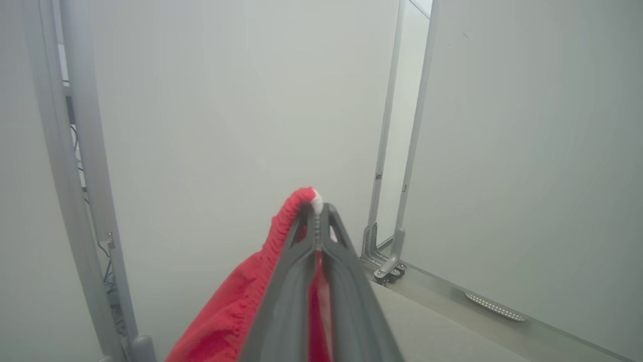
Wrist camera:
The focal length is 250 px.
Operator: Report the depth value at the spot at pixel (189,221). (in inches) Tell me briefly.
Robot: Approximately 21.3 inches.
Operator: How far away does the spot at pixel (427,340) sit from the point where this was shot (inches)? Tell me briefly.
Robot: Depth: 16.5 inches.
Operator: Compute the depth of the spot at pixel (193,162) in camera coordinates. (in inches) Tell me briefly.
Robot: Approximately 20.6 inches.
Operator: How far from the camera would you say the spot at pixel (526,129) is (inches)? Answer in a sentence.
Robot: It's 30.5 inches away.
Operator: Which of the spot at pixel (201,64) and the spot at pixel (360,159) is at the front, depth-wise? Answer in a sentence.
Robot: The spot at pixel (201,64) is nearer.
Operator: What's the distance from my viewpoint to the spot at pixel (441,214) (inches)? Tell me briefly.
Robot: Looks like 38.8 inches.
